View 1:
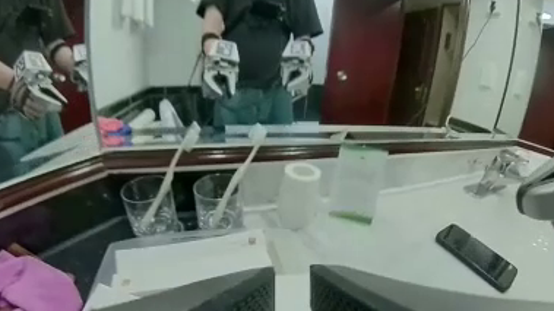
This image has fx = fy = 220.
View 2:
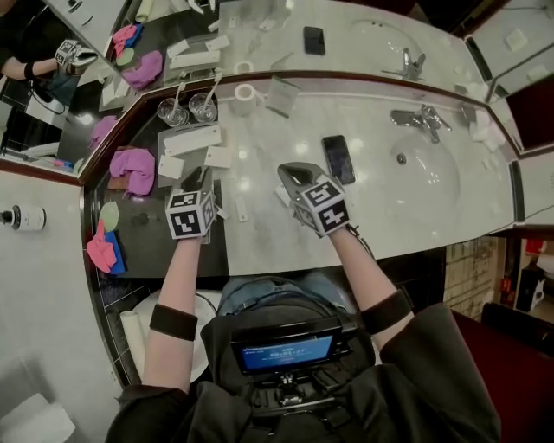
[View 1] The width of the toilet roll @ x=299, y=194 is 7.7 cm.
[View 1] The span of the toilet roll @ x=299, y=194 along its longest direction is 12.4 cm.
